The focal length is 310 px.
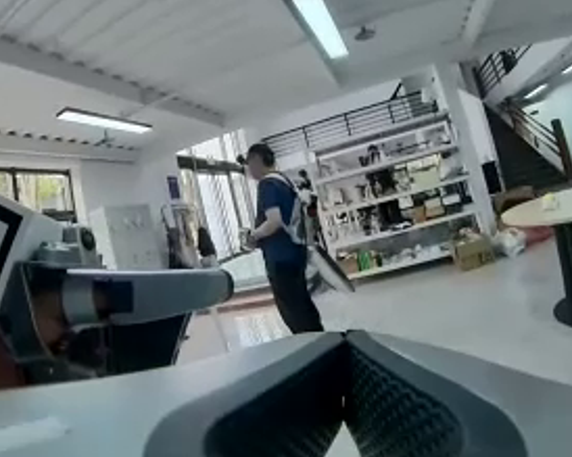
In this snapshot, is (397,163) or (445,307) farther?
(397,163)

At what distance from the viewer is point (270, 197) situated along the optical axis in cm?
234.2

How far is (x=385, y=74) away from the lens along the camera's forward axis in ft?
12.863

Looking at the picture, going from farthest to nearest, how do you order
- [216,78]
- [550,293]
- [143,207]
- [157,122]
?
1. [143,207]
2. [157,122]
3. [216,78]
4. [550,293]

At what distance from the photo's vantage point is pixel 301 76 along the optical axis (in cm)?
400.6

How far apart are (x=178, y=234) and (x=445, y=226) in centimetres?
458.7

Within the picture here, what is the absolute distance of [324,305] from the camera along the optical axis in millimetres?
3700

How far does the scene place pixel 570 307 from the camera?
4.755 feet

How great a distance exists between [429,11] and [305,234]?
2798 mm

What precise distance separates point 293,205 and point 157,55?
2055 mm

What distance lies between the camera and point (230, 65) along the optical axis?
3344 millimetres

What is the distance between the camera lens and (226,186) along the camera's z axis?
21.648 ft

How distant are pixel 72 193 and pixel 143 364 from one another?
557.5 cm

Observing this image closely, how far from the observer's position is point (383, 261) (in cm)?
396.4

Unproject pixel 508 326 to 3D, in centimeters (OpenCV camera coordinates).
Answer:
(146.1, 71.9, 180.3)

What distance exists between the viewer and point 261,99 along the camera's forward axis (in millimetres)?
4558

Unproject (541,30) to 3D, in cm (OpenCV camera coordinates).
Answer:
(358.1, -278.5, 303.3)

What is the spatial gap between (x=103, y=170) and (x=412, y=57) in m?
5.157

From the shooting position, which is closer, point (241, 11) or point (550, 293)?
point (550, 293)

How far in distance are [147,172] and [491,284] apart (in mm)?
5879

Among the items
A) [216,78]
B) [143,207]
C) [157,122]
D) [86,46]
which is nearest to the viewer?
[86,46]

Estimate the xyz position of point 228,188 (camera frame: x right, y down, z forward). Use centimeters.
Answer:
(-120.1, -80.7, 661.2)

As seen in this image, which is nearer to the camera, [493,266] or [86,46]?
[86,46]
